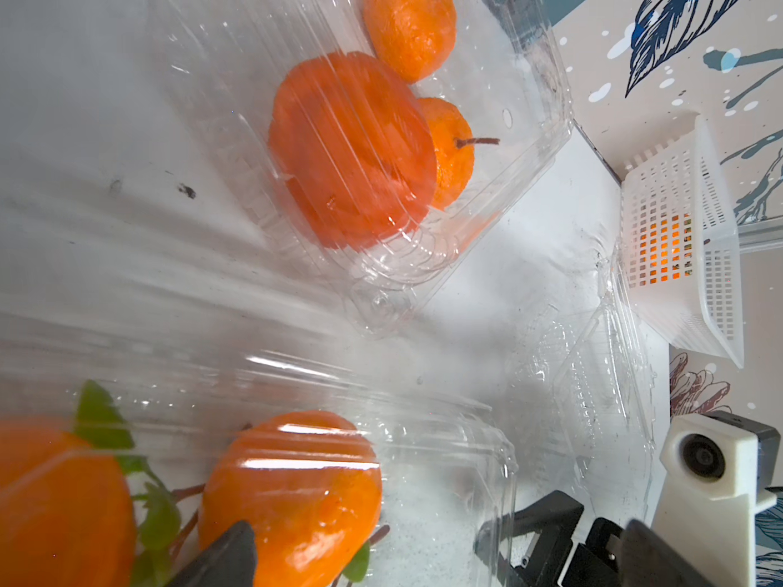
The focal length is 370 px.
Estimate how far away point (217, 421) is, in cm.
16.2
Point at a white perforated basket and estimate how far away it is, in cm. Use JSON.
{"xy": [678, 220], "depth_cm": 47.2}
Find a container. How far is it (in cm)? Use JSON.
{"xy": [20, 371], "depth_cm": 12.2}
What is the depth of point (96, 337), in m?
0.136
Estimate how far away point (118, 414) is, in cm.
13.9
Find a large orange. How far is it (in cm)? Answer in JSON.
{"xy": [349, 142], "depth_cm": 14.6}
